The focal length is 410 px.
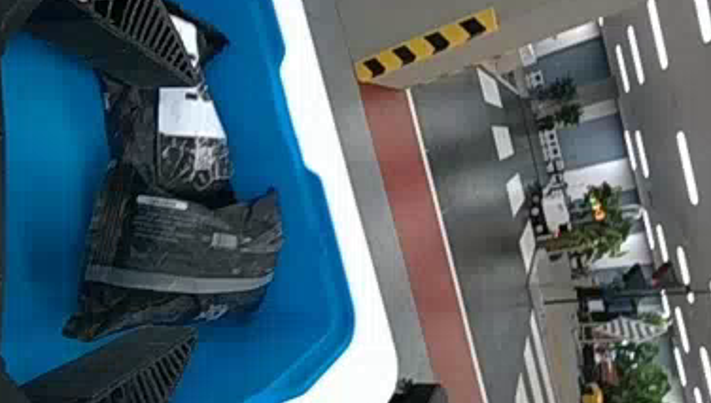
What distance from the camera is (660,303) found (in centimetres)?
782.4

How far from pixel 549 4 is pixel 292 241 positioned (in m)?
2.13

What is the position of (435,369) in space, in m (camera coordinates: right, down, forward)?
(0.496, 1.046, 2.540)

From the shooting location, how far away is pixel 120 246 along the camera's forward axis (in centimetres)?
19.5

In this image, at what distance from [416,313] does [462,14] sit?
5.477 feet

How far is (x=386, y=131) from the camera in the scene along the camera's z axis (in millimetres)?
2655

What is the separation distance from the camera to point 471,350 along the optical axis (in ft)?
10.67

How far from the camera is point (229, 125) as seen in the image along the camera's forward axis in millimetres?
287

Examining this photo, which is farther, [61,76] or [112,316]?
[61,76]

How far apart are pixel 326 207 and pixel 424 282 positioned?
8.135 ft

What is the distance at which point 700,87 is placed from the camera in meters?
5.32

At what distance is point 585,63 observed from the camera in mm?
10281

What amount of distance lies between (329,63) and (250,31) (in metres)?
1.98

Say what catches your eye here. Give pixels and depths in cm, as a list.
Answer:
- striped packet (182,254): 21.2 cm

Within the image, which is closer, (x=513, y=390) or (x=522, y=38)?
(x=522, y=38)

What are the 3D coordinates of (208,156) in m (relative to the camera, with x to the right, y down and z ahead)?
(-0.094, -0.029, 0.262)

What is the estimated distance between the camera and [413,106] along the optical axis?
323.7 cm

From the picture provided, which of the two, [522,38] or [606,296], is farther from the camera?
[606,296]
